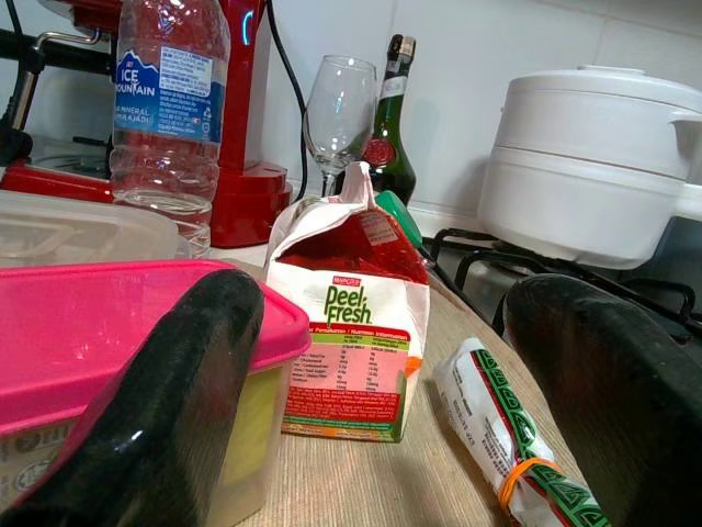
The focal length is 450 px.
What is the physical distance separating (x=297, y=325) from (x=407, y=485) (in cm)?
7.8

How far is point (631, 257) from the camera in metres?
0.408

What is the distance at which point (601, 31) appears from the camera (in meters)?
0.565

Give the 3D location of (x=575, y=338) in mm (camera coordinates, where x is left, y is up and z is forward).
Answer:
(-39, -13, 76)

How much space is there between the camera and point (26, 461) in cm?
8.6

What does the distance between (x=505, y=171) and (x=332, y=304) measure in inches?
13.66

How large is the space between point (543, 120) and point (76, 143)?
0.519 meters

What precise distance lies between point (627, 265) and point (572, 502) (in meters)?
0.363

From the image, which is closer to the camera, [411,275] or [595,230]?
[411,275]

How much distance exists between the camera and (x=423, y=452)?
17.4 centimetres

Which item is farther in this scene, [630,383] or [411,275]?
[411,275]

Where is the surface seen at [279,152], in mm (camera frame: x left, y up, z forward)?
(91, 141, 571)

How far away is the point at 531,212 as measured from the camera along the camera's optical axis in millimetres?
425

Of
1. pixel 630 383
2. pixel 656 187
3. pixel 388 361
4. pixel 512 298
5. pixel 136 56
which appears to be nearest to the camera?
pixel 630 383

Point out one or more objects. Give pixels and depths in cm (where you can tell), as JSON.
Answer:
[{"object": "Peel Fresh carton", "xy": [358, 342], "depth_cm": 16.6}, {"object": "dark bottle", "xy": [388, 131], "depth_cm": 50.1}, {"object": "wine glass", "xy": [337, 111]}, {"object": "green-and-white wrapped packet", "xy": [498, 434], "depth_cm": 15.6}]

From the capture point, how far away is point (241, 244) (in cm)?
43.4

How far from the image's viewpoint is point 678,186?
15.53 inches

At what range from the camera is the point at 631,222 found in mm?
393
